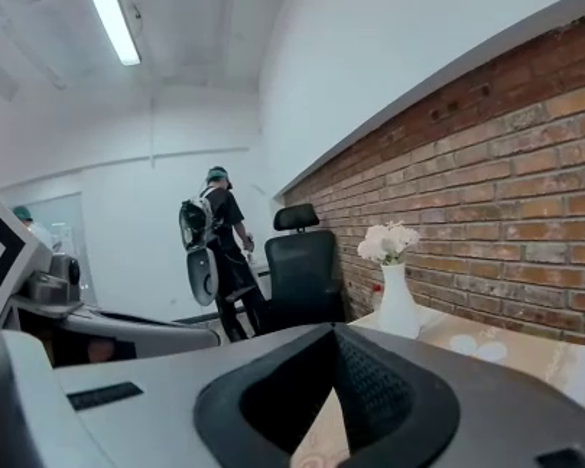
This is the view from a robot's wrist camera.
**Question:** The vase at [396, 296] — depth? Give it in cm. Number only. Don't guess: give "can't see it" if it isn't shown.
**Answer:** 46

